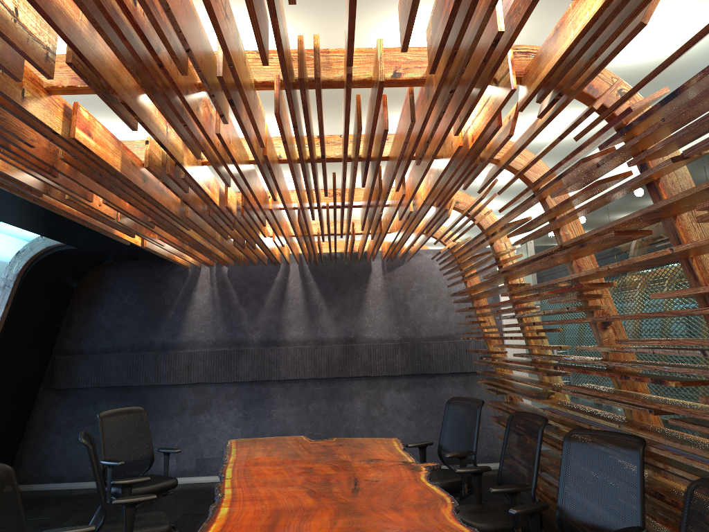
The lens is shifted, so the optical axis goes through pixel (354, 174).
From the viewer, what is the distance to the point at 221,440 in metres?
8.44

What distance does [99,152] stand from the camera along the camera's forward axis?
11.6ft

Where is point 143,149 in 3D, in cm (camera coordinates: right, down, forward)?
(-151, -18, 436)

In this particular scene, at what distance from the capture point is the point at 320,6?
3268mm

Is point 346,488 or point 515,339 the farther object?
point 515,339

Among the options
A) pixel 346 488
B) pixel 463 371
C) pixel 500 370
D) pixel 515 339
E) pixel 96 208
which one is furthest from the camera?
pixel 463 371

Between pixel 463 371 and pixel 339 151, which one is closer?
pixel 339 151

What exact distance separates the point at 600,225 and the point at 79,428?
24.1 ft

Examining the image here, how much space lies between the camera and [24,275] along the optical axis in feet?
24.4

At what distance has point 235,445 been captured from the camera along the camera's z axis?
6.18 meters

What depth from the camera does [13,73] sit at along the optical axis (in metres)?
2.46

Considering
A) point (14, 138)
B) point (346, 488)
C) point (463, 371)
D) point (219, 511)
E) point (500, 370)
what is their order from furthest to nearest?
point (463, 371), point (500, 370), point (346, 488), point (219, 511), point (14, 138)

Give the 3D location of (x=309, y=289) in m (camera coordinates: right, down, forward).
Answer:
(-0.66, 1.71, 9.01)

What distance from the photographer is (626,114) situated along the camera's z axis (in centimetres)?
270

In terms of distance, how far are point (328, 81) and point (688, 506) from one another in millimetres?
2440

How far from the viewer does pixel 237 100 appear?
9.61 feet

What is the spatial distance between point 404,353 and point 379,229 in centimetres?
307

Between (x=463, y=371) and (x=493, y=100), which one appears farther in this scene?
(x=463, y=371)

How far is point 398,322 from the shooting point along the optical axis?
8921mm

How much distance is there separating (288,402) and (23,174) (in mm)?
5721

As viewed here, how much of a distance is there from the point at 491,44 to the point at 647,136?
876 millimetres

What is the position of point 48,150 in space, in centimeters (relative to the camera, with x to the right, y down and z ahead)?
(-184, -15, 365)

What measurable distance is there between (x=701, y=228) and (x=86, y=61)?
112 inches
